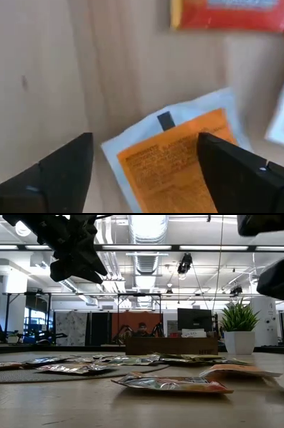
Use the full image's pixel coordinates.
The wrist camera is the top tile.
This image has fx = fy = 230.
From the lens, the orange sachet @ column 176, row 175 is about 4.2 inches away.
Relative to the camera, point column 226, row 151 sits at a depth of 3.4 inches.
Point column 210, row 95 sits 4.3 inches from the camera.
